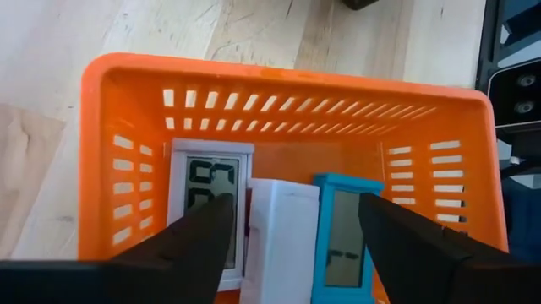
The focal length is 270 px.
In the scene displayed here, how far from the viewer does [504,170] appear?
0.189 m

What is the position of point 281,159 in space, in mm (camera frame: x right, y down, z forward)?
(4, 2, 141)

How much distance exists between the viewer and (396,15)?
7.25 inches

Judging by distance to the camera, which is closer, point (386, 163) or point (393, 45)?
point (386, 163)

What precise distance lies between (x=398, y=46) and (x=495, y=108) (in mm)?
78

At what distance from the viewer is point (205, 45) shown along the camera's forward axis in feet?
0.449

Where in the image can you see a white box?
(283, 241)

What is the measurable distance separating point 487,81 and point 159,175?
227mm

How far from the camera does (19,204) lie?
0.320 ft

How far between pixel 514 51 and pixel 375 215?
0.221 meters

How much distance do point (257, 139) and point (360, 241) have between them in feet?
0.232

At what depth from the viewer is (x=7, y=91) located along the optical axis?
0.325 feet

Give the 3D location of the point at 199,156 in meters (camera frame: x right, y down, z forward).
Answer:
(-0.031, 0.001, 0.113)

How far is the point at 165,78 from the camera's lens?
0.242ft

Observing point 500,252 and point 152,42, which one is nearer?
point 500,252

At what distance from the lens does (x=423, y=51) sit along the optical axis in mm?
189

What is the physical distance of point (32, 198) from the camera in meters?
0.099

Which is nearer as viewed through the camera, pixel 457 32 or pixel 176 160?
pixel 176 160
